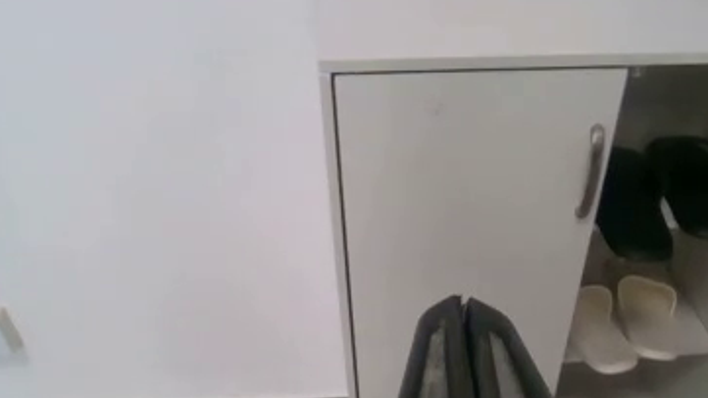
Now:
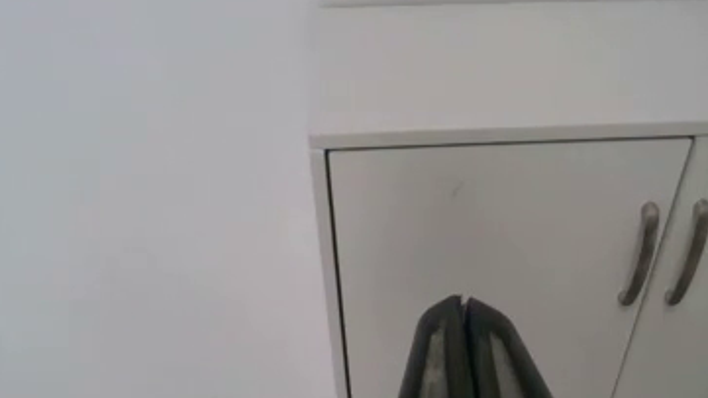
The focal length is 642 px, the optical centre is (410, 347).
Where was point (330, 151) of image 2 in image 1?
[336, 75]
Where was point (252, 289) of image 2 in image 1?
[265, 231]
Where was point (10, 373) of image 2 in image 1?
[48, 310]
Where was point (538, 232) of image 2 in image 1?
[505, 150]
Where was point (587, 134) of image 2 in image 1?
[542, 64]
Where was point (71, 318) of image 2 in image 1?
[104, 258]
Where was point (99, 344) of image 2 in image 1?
[127, 282]
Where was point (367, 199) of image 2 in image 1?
[366, 116]
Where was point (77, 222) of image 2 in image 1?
[113, 167]
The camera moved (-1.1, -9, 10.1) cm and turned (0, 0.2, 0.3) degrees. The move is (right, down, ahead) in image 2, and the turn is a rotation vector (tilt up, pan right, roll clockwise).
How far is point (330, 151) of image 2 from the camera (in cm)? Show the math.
Match in image 1: (336, 75)
Lens distortion: small
Corrected for the turn = (336, 75) rotated by (0, -0.2, -0.3) degrees = (332, 75)
Parallax in y = 75 - 151 = -76 px
Pixels from centre = 75 - 347 = -272 px
Depth = (focal length * move down - pixels from centre * move ahead) / parallax = (642 * (-9) - (-272) * 10.1) / (-76) = (-5778 - (-2747.2)) / (-76) = -3030.8 / (-76) = 39.9 cm
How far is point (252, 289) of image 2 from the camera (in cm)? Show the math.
Match in image 1: (265, 231)
Lens distortion: small
Corrected for the turn = (265, 231) rotated by (0, -0.2, -0.3) degrees = (262, 232)
Parallax in y = 232 - 289 = -57 px
Pixels from centre = 232 - 347 = -115 px
Depth = (focal length * move down - pixels from centre * move ahead) / parallax = (642 * (-9) - (-115) * 10.1) / (-57) = (-5778 - (-1161.5)) / (-57) = -4616.5 / (-57) = 81.0 cm
